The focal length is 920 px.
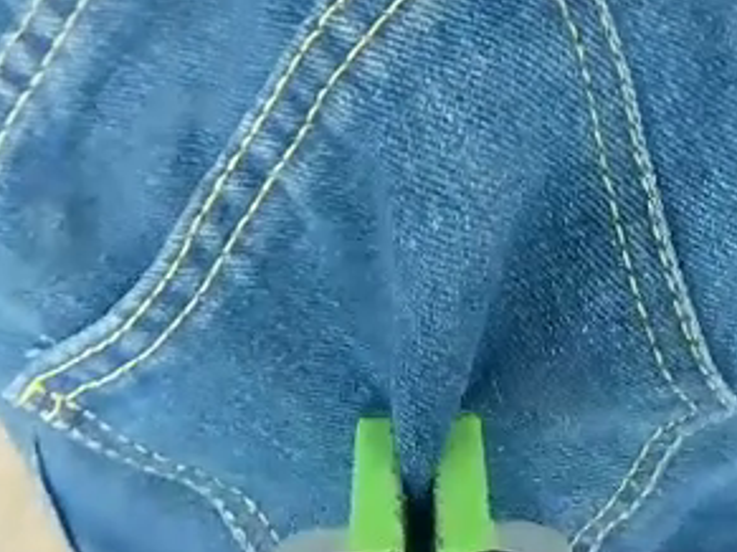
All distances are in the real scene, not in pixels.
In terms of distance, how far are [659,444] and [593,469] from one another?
0.039 ft

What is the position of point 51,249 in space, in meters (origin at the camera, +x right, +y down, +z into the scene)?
(-0.053, -0.004, 0.150)

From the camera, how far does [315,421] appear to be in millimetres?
151

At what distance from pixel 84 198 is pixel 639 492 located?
0.106 m

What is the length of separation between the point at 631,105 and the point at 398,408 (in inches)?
2.16

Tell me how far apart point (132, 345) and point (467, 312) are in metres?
0.057

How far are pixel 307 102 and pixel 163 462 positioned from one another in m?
0.074

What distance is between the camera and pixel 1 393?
0.544ft

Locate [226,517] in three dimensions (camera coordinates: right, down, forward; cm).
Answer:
(-2.6, 4.6, 16.9)

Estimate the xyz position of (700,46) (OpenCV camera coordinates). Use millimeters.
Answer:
(48, -32, 123)

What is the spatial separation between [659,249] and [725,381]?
2.8cm

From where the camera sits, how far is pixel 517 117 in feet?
0.415

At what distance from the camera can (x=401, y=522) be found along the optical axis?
122 millimetres

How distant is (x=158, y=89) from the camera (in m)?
0.138

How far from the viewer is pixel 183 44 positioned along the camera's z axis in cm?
13.5

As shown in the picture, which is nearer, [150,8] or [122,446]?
[150,8]

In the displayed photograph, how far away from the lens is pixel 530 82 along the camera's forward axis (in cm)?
12.5

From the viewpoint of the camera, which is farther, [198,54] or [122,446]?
[122,446]

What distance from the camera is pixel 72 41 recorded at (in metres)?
0.139

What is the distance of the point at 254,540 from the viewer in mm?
170

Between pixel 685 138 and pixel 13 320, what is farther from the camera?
pixel 13 320
